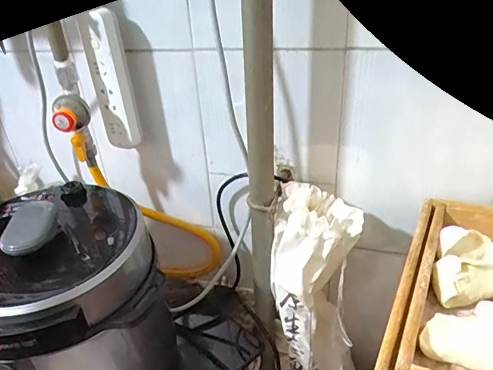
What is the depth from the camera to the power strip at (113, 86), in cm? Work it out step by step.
Opposite edges: (93, 9), (130, 149)
Actual size parallel to the image plane ≈ 20.5 cm
Apparent size = √((130 - 93)² + (149 - 9)²) = 145 px
Focal length ≈ 440 px
Distance = focal length × actual size / apparent size = 440 × 20.5 / 145 = 62.2 cm
